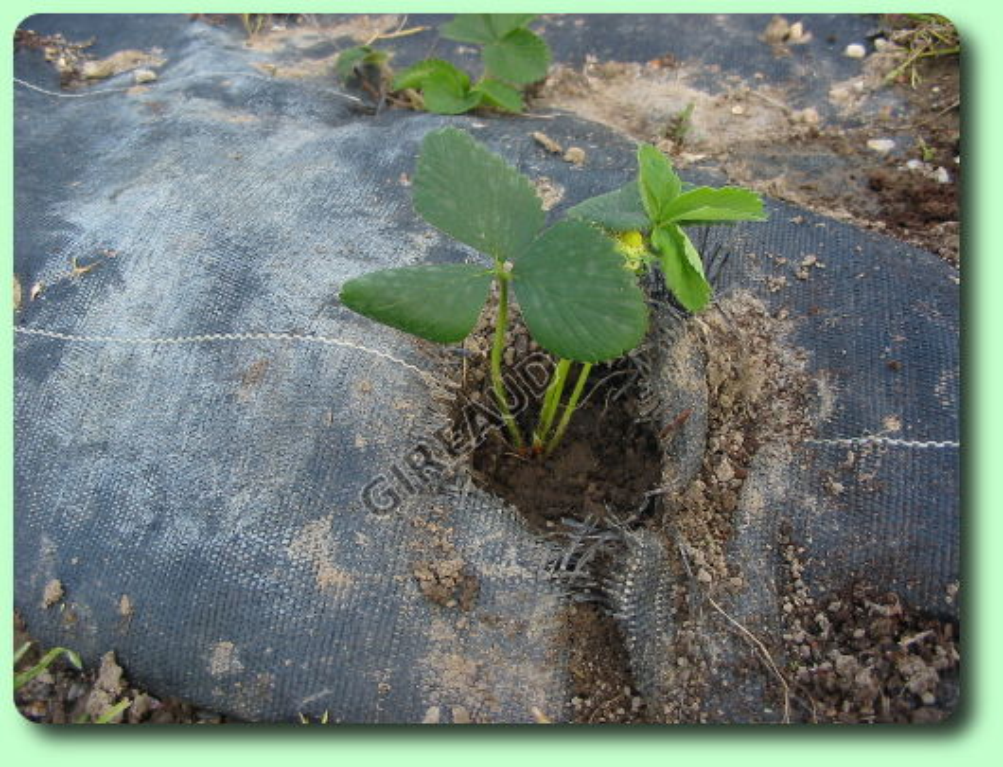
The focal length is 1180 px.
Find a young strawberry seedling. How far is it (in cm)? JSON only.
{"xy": [545, 264], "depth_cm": 44.9}
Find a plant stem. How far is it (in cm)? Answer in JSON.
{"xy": [498, 358], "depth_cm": 48.9}
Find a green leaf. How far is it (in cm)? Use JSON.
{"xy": [422, 298], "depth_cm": 44.2}
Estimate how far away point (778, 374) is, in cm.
55.5
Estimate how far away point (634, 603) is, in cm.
50.0
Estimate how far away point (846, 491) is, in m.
0.52
